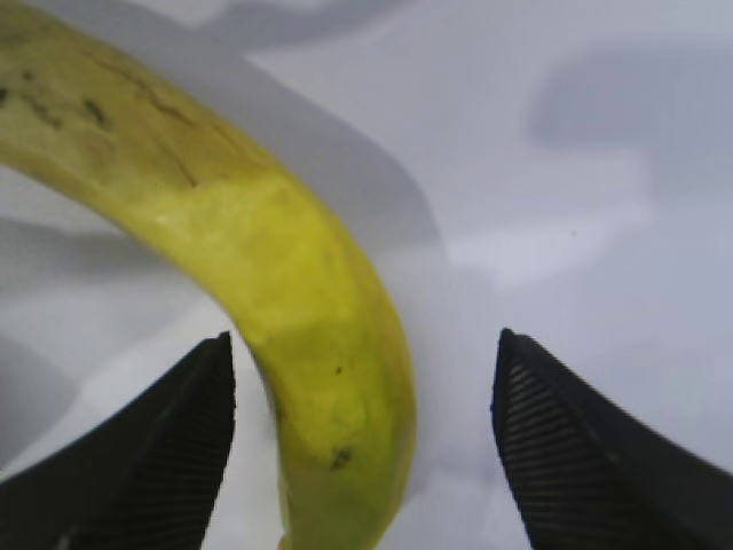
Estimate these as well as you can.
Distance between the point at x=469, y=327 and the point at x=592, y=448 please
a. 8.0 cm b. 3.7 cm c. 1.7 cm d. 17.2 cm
a. 8.0 cm

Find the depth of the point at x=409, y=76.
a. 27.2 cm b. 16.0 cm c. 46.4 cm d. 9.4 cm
b. 16.0 cm

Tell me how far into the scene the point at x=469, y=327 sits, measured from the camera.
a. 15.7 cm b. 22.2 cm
a. 15.7 cm

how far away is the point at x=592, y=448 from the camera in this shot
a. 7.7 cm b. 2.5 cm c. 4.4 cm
a. 7.7 cm

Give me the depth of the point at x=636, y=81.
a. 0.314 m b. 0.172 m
b. 0.172 m

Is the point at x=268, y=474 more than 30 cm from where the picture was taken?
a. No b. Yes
a. No

